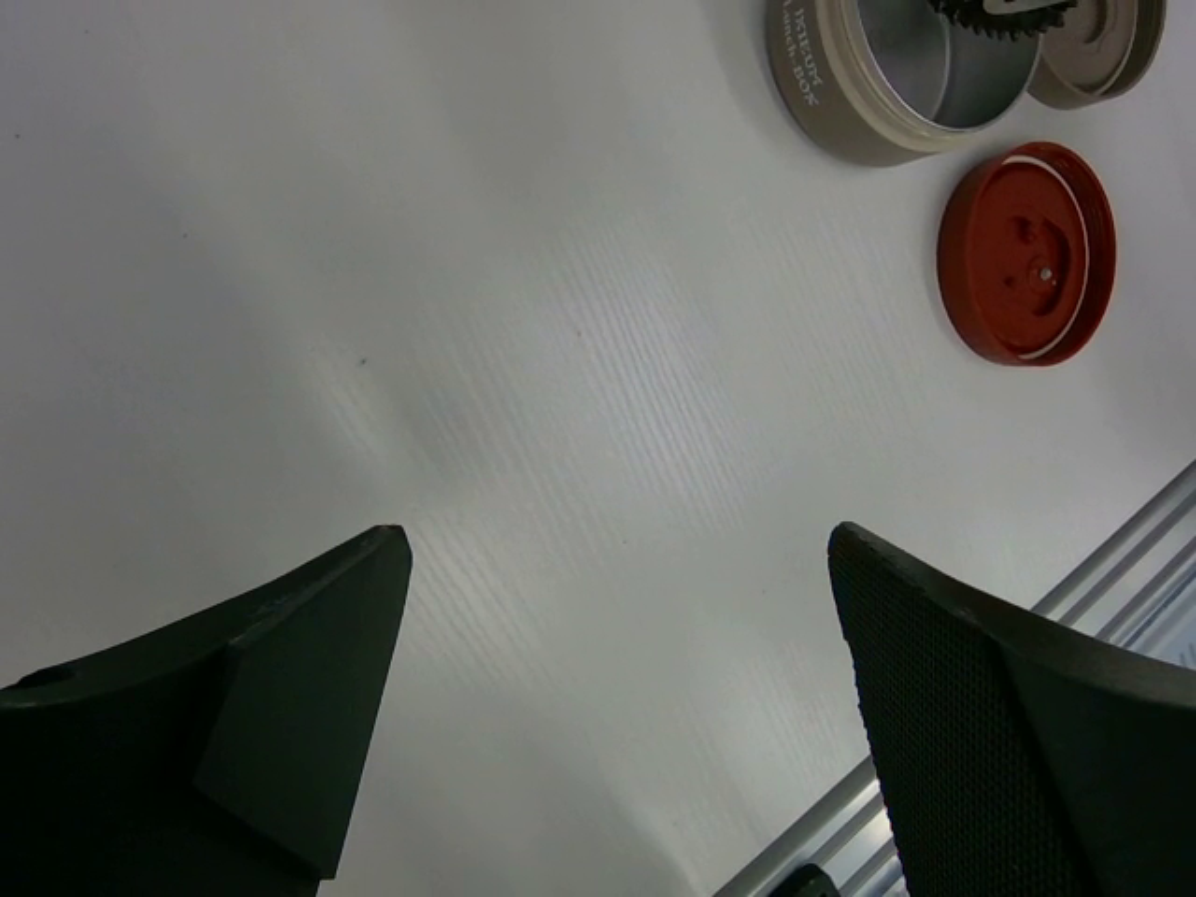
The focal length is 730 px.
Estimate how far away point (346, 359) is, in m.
0.266
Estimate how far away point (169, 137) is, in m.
0.238
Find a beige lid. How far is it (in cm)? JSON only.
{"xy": [1103, 47], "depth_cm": 40.1}
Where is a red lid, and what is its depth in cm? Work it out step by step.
Pixel: (1028, 238)
Edges: (1026, 144), (1026, 363)
Size in pixels = 363 − 144 = 219 px
Physical size ≈ 11.5 cm
Depth = focal length × physical size / size in pixels = 730 × 11.5 / 219 = 38.3 cm
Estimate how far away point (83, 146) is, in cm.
22.9
